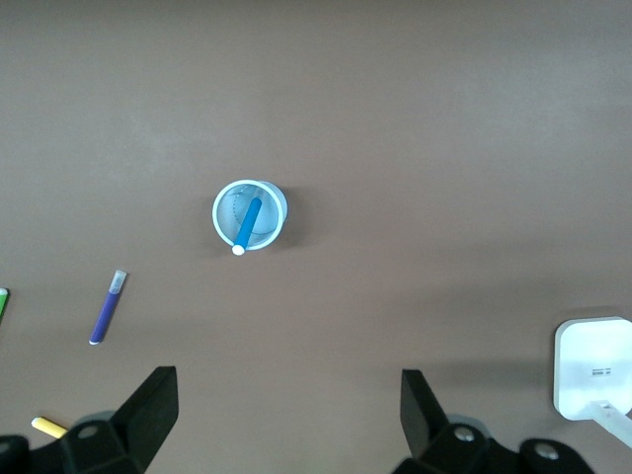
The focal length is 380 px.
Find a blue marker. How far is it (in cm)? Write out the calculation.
Position in the image: (111, 301)
Edges: (94, 343), (122, 271)
Apparent span = sqrt((122 - 94)^2 + (343 - 271)^2) = 77 px
Physical span: about 12.9 cm
Depth = focal length * physical span / apparent span = 380 * 12.9 / 77 = 63.7 cm
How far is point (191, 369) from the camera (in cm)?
63.2
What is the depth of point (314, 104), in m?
0.558
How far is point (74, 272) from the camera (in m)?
0.607
